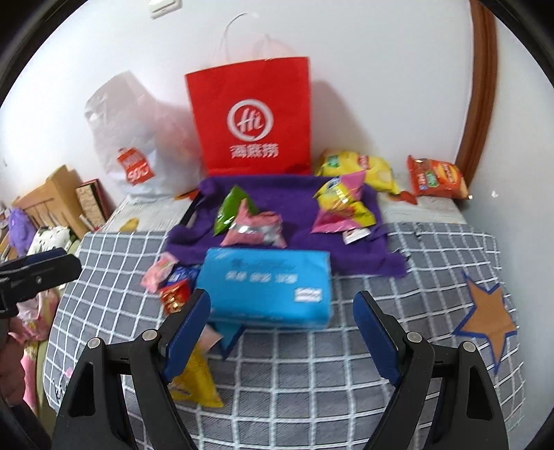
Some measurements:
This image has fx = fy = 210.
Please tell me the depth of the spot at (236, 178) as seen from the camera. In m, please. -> I'd say 0.428 m.
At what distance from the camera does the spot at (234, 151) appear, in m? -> About 0.398 m.
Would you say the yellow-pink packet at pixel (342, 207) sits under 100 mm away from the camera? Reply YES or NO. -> NO
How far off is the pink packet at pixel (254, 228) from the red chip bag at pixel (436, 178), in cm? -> 44.8 cm or so.
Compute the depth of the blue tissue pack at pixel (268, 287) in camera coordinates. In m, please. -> The depth is 0.222 m.
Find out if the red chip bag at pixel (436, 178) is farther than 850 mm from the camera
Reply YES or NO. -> NO
